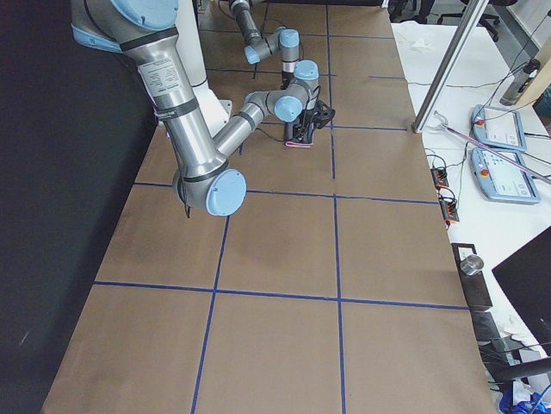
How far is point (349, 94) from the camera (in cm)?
160.0
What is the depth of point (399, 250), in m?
1.104
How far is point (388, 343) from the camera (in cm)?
93.2
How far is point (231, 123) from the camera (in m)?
0.970
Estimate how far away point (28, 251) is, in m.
0.863
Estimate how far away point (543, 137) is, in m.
1.574
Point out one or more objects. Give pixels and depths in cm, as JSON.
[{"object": "pink towel grey back", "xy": [302, 145], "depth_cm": 139.4}, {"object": "black office chair", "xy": [483, 21], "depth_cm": 102.3}, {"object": "grabber reach tool", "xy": [442, 122], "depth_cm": 162.7}, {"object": "dark drink bottle", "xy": [531, 65], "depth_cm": 156.0}, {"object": "small metal cup", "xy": [471, 265], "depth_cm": 108.0}, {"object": "black monitor", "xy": [525, 274], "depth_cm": 87.8}]
